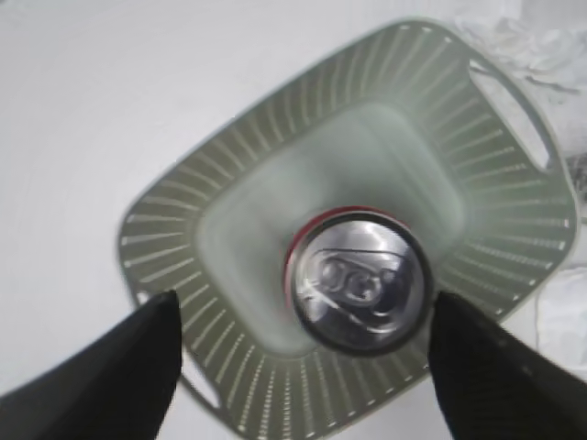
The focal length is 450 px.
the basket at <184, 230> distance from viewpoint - 291 mm
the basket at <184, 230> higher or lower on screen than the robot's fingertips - higher
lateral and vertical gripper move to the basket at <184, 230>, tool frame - left by 75 mm, down by 43 mm
